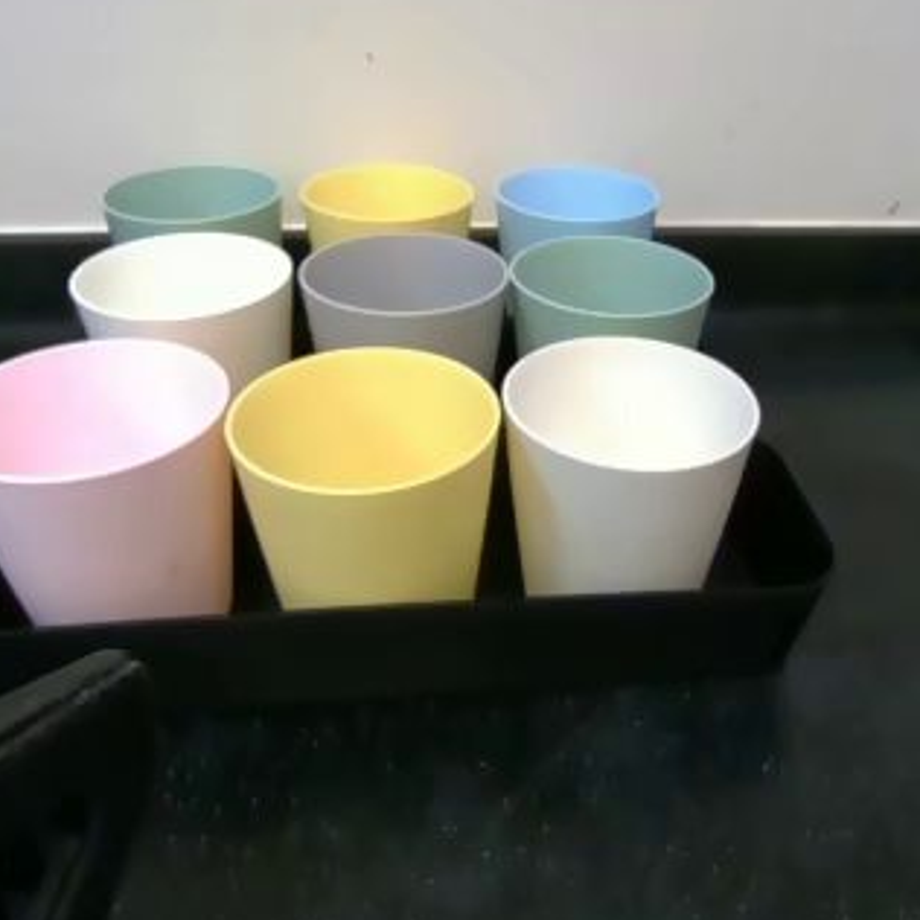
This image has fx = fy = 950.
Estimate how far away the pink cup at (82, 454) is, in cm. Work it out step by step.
True size ≈ 8.1 cm
Endpoints: (75, 344), (93, 620)
Size in the image = √((93 - 75)² + (620 - 344)²) = 277 px
Depth = focal length · true size / size in the image = 950 · 8.1 / 277 = 27.8 cm
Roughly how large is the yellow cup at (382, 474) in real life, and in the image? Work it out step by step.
True size ≈ 6.4 cm
Endpoints: (242, 482), (489, 469)
Size in the image = √((489 - 242)² + (482 - 469)²) = 247 px
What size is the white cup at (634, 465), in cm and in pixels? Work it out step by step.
True size ≈ 6.3 cm
Endpoints: (510, 465), (740, 465)
Size in the image = 740 - 510 = 230 px
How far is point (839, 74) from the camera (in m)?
0.472
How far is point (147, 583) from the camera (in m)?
0.258
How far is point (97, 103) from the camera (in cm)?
43.8
